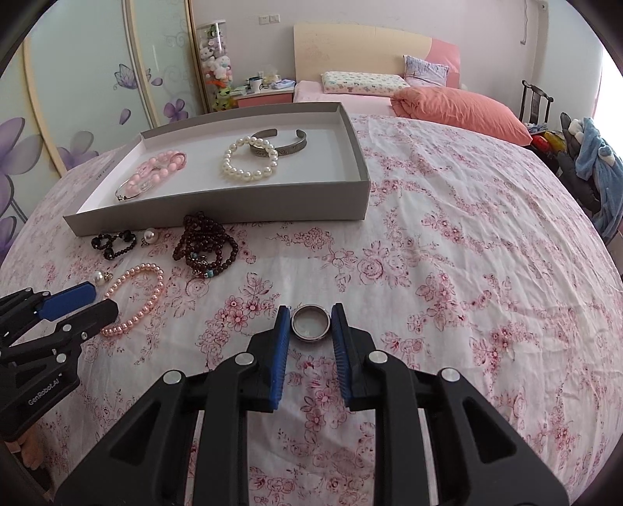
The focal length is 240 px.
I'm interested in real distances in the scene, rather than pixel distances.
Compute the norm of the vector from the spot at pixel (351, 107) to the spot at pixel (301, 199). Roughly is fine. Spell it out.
one hundred thirty-four centimetres

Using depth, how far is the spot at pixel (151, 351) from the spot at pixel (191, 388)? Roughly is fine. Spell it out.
eight centimetres

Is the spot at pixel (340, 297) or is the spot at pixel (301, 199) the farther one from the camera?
the spot at pixel (301, 199)

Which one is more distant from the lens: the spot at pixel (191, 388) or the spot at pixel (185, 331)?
the spot at pixel (185, 331)

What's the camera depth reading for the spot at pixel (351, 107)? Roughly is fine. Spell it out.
one hundred twenty centimetres

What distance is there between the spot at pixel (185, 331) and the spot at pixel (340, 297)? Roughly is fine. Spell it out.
nine centimetres

